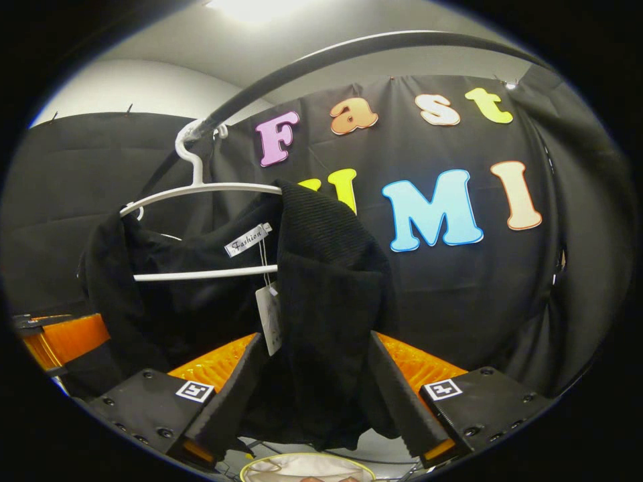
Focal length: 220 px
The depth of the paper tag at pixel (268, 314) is 21.6 cm.
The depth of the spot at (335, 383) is 19.8 cm.
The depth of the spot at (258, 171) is 107.6 cm.
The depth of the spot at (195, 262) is 21.8 cm.
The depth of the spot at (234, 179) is 109.9 cm.
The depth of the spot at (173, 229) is 108.8 cm.
